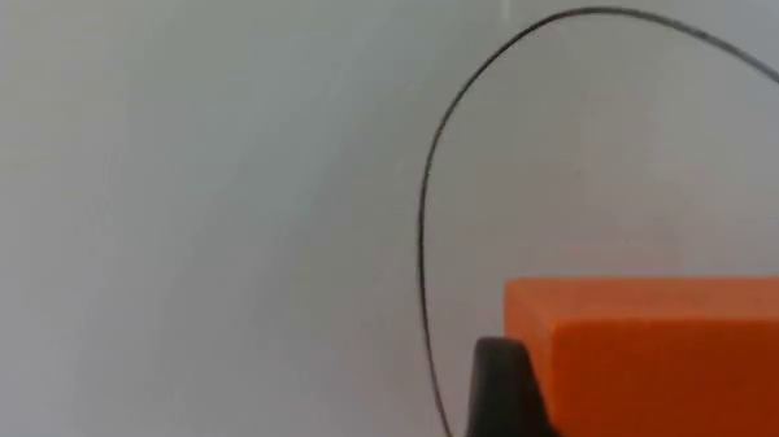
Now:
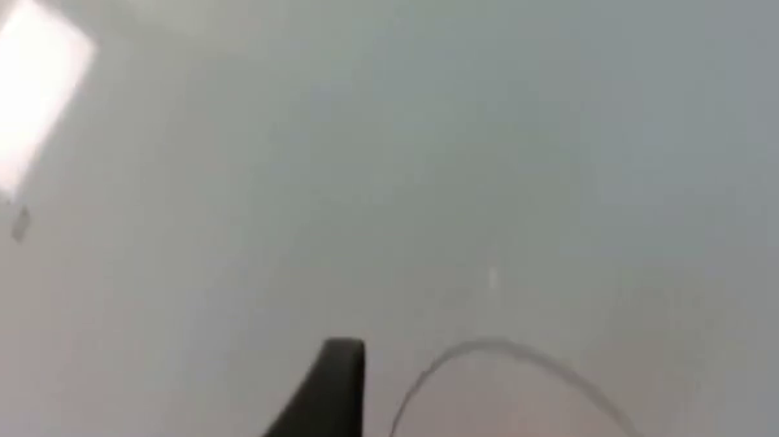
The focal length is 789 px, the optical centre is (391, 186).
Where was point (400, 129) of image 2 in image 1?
out of view
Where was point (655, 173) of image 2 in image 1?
out of view
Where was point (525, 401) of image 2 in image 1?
[650, 148]
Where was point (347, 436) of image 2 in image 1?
on the gripper
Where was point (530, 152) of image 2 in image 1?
out of view
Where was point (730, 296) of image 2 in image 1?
out of view
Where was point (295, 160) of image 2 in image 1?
out of view
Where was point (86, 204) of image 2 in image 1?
out of view
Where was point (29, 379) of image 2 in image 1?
out of view
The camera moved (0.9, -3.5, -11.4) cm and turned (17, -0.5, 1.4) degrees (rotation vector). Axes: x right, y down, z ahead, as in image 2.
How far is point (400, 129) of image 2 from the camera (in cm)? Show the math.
In image 1: out of view, so can't triangulate
Depth by eye: about 29.9 cm
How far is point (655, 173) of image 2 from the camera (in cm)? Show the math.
In image 1: out of view, so can't triangulate
Depth by eye: about 28.8 cm
